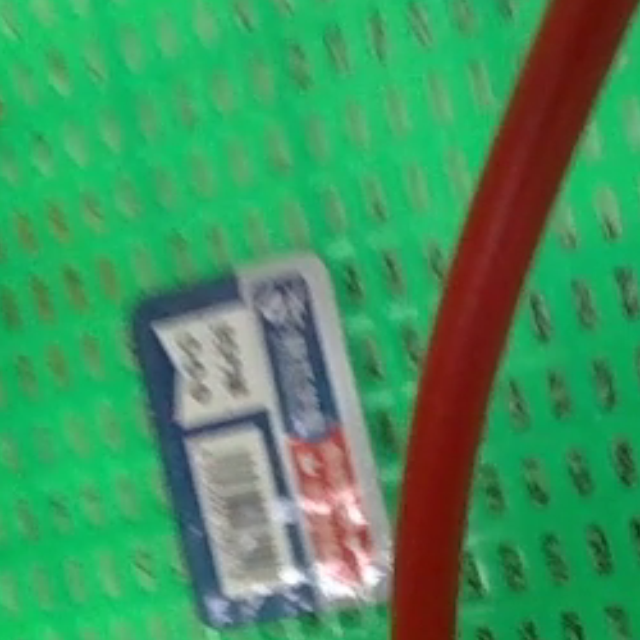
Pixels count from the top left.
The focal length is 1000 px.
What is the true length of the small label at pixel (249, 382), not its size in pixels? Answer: 53 mm.
